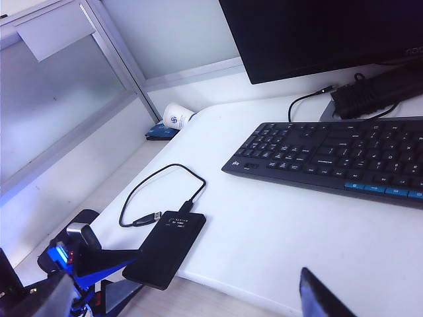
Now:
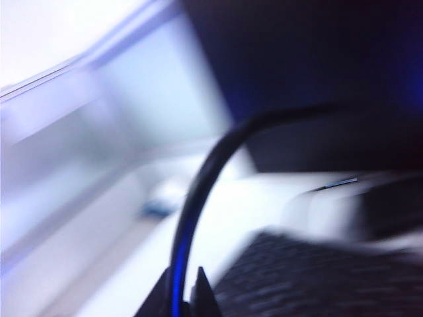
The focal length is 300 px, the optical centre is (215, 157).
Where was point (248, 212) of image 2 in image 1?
[250, 118]
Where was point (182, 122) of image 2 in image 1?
[188, 47]
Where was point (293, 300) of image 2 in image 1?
[294, 153]
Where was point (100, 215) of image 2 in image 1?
[111, 135]
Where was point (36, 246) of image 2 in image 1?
[60, 157]
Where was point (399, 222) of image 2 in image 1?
[368, 103]
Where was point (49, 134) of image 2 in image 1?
[63, 57]
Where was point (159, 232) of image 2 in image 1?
[172, 141]
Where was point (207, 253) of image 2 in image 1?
[219, 147]
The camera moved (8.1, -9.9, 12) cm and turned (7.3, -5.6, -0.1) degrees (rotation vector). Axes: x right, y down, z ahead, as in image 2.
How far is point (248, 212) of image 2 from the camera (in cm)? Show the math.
Same point in image 1: (250, 118)
Lens distortion: small
Corrected for the turn = (250, 118) rotated by (-7.3, 5.6, 0.1) degrees = (280, 156)
Disparity in y = 156 - 212 = -56 px
Pixels from centre = 156 - 157 = -1 px
Depth = (focal length * move down - pixels from centre * move ahead) / disparity = (300 * (-9.9) - (-1) * 12) / (-56) = (-2970 - (-12)) / (-56) = -2958 / (-56) = 52.8 cm
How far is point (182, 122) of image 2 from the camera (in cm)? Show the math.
Same point in image 1: (188, 47)
Lens distortion: small
Corrected for the turn = (188, 47) rotated by (-7.3, 5.6, 0.1) degrees = (218, 89)
Disparity in x = 218 - 182 = 36 px
Pixels from centre = 218 - 215 = 3 px
Depth = (focal length * move right - pixels from centre * move ahead) / disparity = (300 * 8.1 - 3 * 12) / 36 = (2430 - 36) / 36 = 2394 / 36 = 66.5 cm
